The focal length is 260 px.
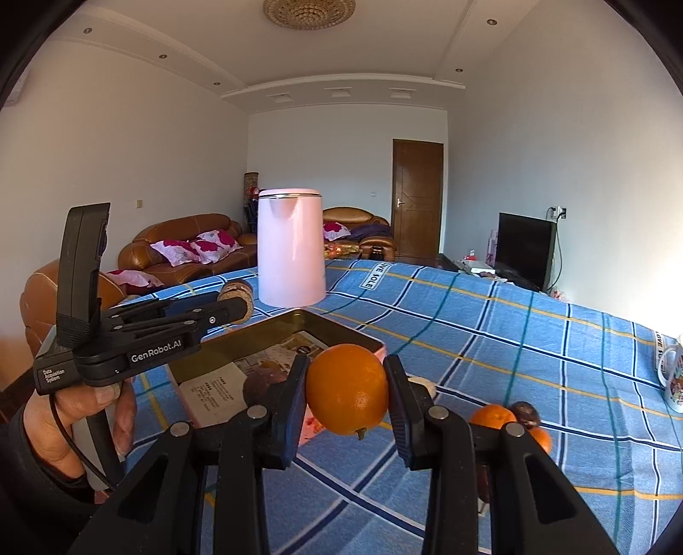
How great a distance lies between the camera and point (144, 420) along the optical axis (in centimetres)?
18.4

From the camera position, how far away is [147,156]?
81.05 inches

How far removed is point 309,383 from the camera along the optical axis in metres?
0.102

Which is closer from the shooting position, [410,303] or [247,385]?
[247,385]

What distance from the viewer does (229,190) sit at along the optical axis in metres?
3.732

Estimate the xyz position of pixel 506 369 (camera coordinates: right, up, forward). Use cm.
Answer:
(21.0, -9.8, 28.6)

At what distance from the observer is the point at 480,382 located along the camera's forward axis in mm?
268

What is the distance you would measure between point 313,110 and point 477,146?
2834 millimetres

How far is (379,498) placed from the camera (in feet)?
0.476

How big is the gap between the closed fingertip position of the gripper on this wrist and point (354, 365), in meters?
0.031

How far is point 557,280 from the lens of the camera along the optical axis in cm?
127.6

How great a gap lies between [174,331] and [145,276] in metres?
1.624

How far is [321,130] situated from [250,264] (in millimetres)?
2754

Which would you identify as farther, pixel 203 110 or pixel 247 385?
pixel 203 110

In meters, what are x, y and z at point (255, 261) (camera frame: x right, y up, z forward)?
(-1.013, 0.370, 2.833)

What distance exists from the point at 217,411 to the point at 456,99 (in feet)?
14.914

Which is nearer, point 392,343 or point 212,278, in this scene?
point 392,343

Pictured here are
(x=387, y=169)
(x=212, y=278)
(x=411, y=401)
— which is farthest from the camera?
(x=387, y=169)

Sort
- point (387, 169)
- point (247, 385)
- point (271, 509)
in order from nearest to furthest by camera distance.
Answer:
point (271, 509) → point (247, 385) → point (387, 169)

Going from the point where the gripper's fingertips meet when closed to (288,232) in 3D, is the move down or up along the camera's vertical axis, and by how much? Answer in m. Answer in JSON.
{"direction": "up", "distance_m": 0.143}

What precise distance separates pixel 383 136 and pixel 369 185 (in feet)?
3.004

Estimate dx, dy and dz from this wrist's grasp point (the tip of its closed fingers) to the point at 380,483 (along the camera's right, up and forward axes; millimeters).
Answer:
(26, -105, 29)

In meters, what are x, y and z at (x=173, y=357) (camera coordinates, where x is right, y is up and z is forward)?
(-0.100, -0.037, 0.127)

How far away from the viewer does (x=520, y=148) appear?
62.91 inches

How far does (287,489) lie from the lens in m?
0.151

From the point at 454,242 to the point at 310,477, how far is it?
4070 mm

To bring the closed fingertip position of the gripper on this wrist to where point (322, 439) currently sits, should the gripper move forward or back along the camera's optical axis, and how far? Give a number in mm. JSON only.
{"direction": "forward", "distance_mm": 75}
